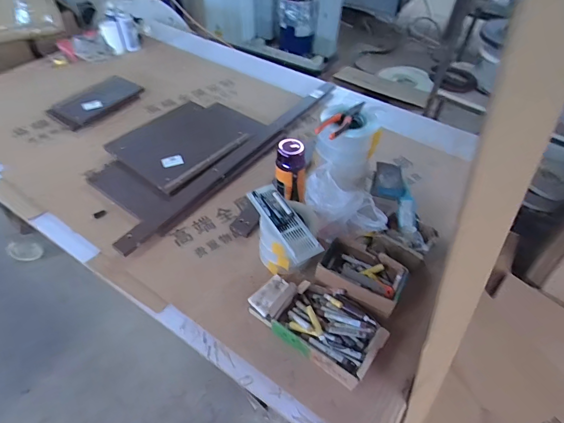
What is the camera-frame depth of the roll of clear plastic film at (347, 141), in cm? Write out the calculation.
Edge pixels: (345, 104), (345, 189)
Actual size parallel to the image plane ~ 21.6 cm
Size in the image = 189 - 104 = 85 px
Focal length ~ 350 px
Depth = focal length * actual size / size in the image = 350 * 21.6 / 85 = 88.9 cm
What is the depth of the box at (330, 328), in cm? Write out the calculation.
Edge pixels: (287, 299), (372, 363)
Actual size parallel to the image plane ~ 23.8 cm
Size in the image = sqrt((372 - 287)**2 + (363 - 299)**2) = 106 px
Depth = focal length * actual size / size in the image = 350 * 23.8 / 106 = 78.6 cm
